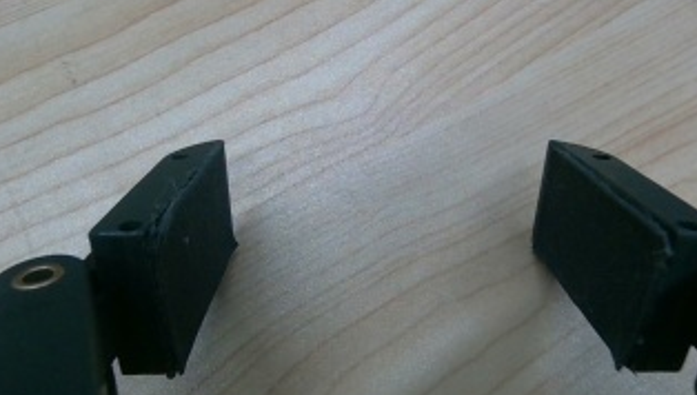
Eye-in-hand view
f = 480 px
Question: Which would the camera see as farther away: pixel column 524, row 138 or pixel column 602, row 174?
Answer: pixel column 524, row 138

Question: Camera distance of pixel column 482, row 27?
Answer: around 129 mm

Question: How far is pixel column 114, row 325 from me, looking through this camera?
Answer: around 65 mm

Question: How long would a straight line from pixel column 287, row 300 to pixel column 482, row 27 be?
Answer: around 88 mm

Question: What's the distance to pixel column 615, row 74 from the camera position?
Answer: around 123 mm

Question: Given 200 mm, is pixel column 529, row 216 nearer the camera than that? Reply YES or NO.
Answer: YES

Question: What's the distance between pixel column 524, row 138 and pixel column 114, row 325?
Answer: around 94 mm

Question: If you measured straight from pixel column 602, row 174 to pixel column 615, row 74 with a ruler, what would you get?
Answer: around 69 mm

